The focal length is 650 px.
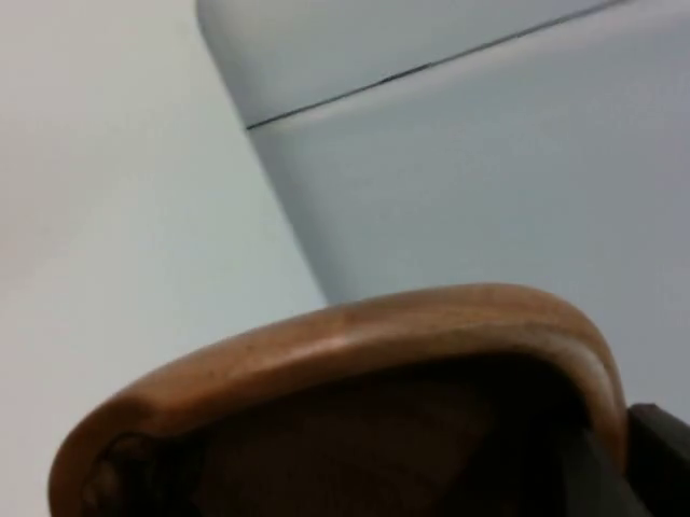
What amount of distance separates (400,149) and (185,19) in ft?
0.643

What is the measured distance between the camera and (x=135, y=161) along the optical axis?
1.429 feet

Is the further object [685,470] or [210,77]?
[210,77]

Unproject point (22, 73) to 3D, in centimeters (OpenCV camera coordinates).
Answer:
(-18.1, -11.5, 37.3)

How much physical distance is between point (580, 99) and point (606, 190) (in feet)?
0.234

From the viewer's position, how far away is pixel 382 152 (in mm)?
549

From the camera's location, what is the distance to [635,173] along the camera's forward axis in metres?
0.479

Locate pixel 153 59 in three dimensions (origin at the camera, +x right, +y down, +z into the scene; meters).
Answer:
(-0.136, -0.156, 0.473)

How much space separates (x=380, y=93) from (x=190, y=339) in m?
0.244

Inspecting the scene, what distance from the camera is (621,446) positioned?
0.107m

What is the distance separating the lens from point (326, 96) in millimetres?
543

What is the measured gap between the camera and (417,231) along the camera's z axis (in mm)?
573

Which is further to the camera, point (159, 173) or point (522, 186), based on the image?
point (522, 186)

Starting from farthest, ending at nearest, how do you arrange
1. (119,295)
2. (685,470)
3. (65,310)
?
(119,295)
(65,310)
(685,470)

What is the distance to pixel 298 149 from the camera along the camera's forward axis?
577 mm

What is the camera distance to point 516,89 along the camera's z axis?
48.2 centimetres

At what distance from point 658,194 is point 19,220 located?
42.1cm

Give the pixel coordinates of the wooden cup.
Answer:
(356,399)
